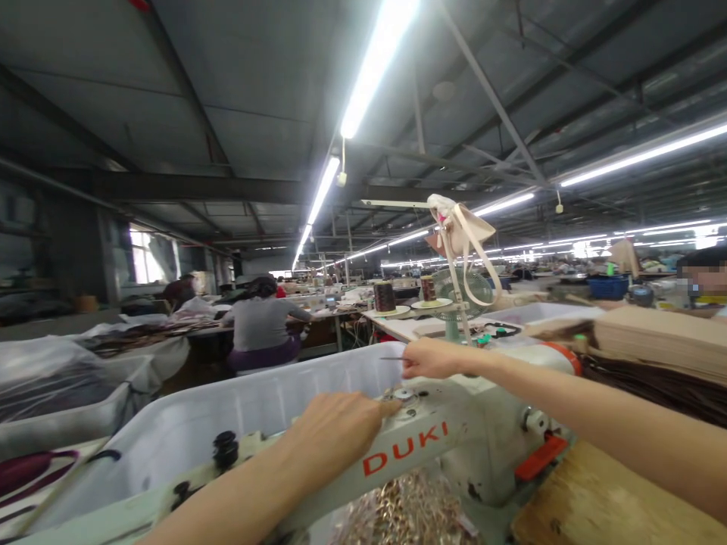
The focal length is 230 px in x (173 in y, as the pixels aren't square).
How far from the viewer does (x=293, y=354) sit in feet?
6.66

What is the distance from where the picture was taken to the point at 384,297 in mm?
668

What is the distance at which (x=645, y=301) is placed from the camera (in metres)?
0.93

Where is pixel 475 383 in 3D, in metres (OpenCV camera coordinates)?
(0.164, 0.221, 0.319)

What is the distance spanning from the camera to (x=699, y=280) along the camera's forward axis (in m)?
0.78

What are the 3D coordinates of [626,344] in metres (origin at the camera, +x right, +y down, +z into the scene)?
(0.876, 0.330, 0.594)

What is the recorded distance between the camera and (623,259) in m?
1.34

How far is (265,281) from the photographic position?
2.09 metres

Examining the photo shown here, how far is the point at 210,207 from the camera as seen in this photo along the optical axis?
7616mm

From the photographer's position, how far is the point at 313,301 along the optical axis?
8.178ft

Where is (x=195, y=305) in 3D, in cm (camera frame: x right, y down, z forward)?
(-160.8, 43.8, 288.7)

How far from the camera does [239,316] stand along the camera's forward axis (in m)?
1.86
